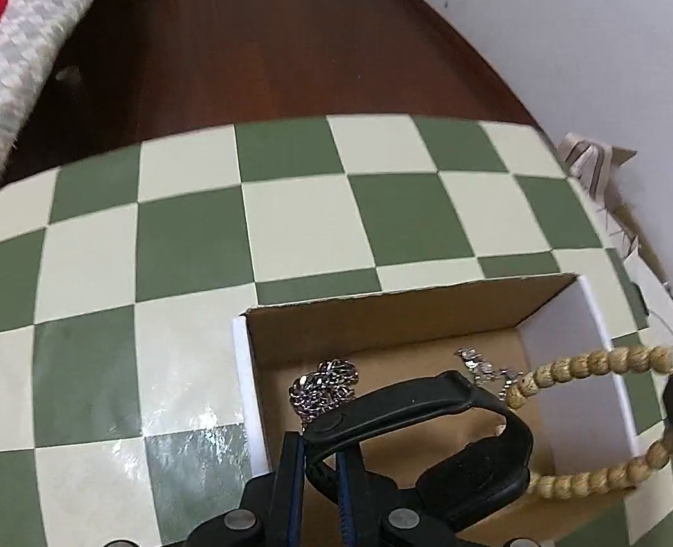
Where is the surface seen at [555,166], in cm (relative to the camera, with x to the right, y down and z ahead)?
(21.4, -11.3, 33.5)

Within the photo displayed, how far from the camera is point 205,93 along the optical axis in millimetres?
977

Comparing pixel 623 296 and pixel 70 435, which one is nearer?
pixel 70 435

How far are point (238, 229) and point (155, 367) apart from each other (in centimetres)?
10.0

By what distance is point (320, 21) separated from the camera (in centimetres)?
127.8

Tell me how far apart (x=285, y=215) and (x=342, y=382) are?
0.377ft

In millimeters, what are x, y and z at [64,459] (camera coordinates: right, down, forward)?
(-150, 96, 159)

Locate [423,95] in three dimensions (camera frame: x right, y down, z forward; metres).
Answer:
(0.267, -0.556, 1.104)

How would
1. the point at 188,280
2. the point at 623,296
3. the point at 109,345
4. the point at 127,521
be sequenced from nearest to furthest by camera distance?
the point at 127,521 < the point at 109,345 < the point at 188,280 < the point at 623,296

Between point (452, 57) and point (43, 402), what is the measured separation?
5.098 feet

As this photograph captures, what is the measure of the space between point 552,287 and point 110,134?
3.446 feet

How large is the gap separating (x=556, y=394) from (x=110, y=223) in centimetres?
30.4

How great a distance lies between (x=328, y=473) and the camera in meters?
0.110

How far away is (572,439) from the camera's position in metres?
0.179

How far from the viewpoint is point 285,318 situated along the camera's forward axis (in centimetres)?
15.7

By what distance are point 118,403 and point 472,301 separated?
0.193 meters

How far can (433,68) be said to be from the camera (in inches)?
47.49

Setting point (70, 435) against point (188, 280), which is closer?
point (70, 435)

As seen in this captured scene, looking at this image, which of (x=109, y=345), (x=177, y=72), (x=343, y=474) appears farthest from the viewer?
(x=177, y=72)

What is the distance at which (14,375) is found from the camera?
0.175 m

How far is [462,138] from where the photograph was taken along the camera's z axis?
1.066ft

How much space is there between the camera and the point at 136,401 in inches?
7.22
